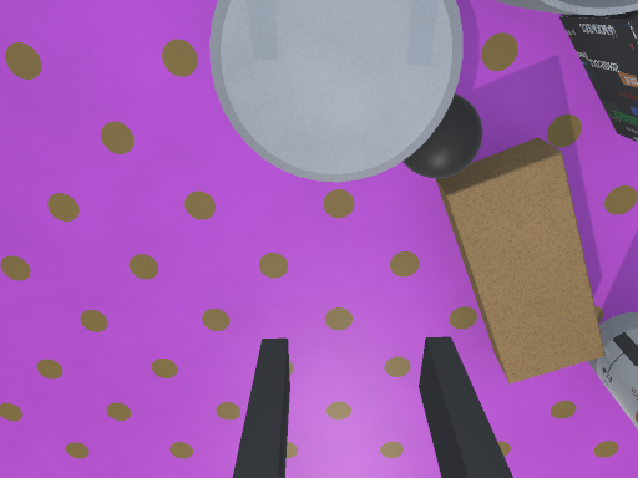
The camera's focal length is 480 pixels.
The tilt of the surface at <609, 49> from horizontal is 90 degrees.
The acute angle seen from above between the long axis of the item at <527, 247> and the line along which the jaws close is 67 degrees.
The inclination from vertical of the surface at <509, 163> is 0 degrees.
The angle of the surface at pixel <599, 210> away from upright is 90 degrees.
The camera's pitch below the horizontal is 64 degrees.
